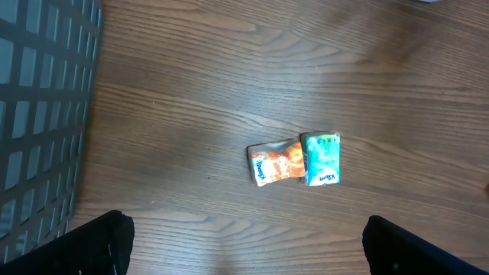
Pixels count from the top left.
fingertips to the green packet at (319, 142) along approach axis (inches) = 9.5
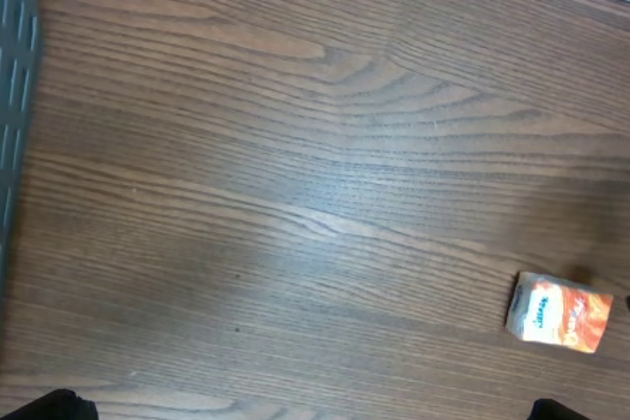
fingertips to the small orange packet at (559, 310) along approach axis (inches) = 9.6
